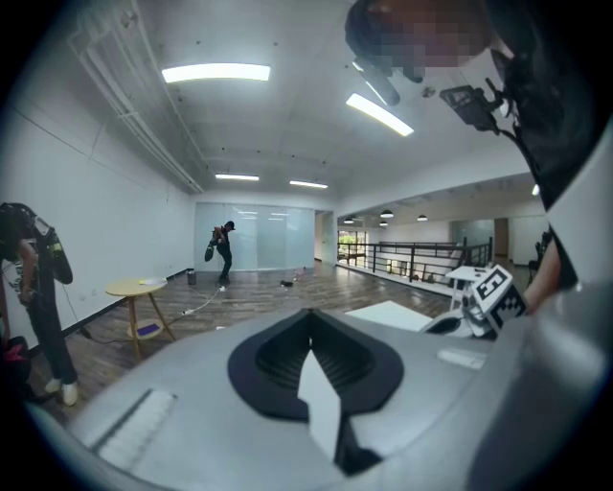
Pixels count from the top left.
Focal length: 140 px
the spot at pixel (x=420, y=225) observed depth ... 3.9m.
sensor-to-spot at pixel (x=260, y=111) distance ... 2.1m.
sensor-to-spot at pixel (x=300, y=267) distance ... 5.0m.
spatial distance the spot at pixel (x=260, y=111) to the spot at pixel (x=351, y=230) ... 4.4m.
the spot at pixel (x=227, y=282) → the spot at pixel (x=420, y=225) length ... 5.7m.
closer one (the spot at pixel (x=396, y=217), the spot at pixel (x=230, y=158)) ... The spot at pixel (x=230, y=158).
extra depth of the spot at pixel (x=351, y=230) over the spot at pixel (x=227, y=282) ... 2.1m.
distance from the spot at pixel (x=300, y=267) to the spot at pixel (x=230, y=158) ... 3.9m.
